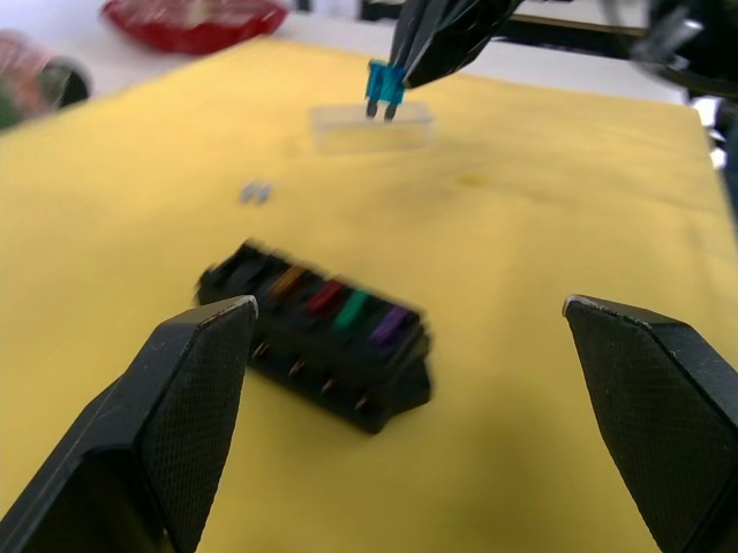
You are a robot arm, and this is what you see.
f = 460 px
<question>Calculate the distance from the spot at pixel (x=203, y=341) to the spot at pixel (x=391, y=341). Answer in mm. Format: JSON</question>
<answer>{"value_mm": 101}</answer>
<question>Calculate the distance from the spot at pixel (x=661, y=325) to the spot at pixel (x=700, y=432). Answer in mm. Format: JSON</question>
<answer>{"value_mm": 19}</answer>
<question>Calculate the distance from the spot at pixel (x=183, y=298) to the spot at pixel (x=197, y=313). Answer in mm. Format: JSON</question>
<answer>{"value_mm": 152}</answer>
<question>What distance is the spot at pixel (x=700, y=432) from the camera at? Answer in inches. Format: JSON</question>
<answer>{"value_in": 2.4}</answer>
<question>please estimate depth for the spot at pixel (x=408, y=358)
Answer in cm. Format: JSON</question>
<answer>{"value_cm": 16.9}</answer>
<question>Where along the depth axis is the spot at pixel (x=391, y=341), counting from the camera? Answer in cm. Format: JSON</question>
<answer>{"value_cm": 16.6}</answer>
